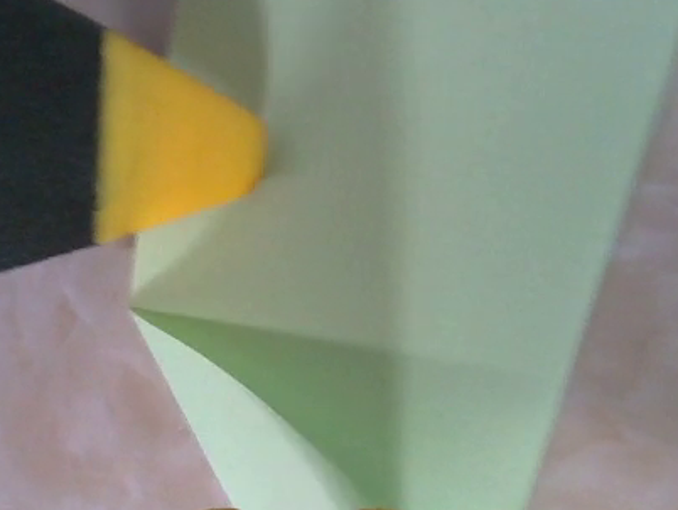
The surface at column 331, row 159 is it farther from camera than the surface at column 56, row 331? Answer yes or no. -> no
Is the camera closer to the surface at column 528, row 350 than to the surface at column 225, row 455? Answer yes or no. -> yes
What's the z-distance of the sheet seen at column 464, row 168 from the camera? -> 144 mm
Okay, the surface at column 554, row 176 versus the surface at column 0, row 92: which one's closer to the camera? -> the surface at column 0, row 92
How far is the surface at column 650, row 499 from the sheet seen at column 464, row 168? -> 74 mm
